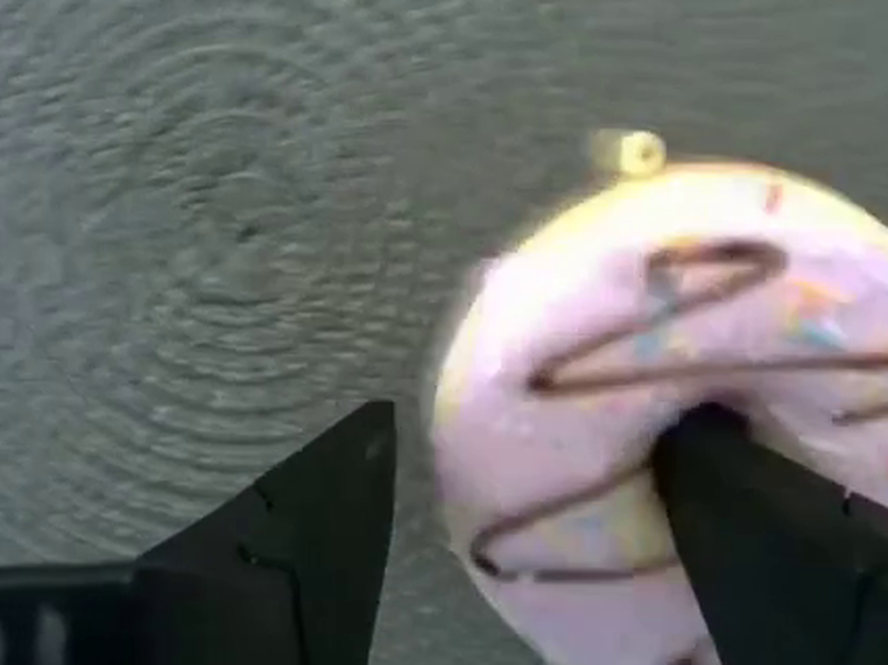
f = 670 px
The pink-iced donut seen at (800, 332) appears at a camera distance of 9.7 centimetres.
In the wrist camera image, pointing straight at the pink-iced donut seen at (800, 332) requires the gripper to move up.
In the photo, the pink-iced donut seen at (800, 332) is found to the right of the gripper.
